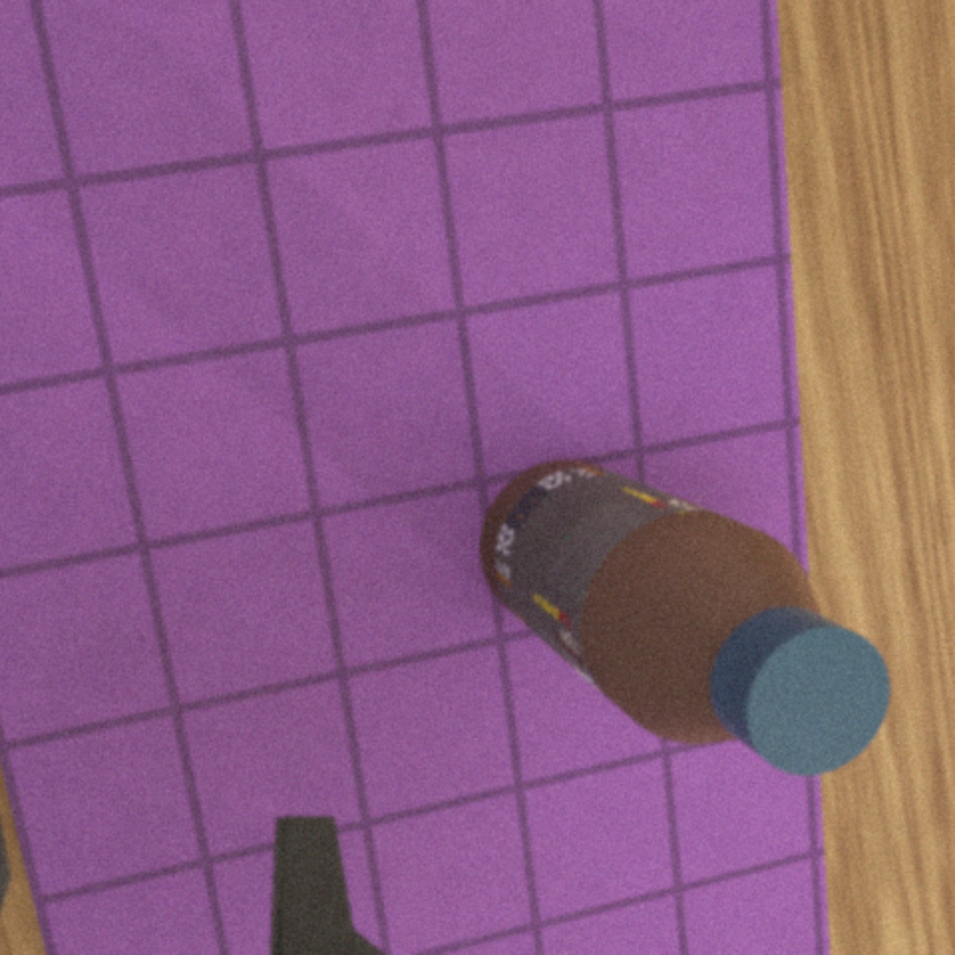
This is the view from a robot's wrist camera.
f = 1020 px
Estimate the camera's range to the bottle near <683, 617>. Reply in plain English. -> That's 8.3 inches.
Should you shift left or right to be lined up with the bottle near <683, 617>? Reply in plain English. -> Pretty sure it's right.
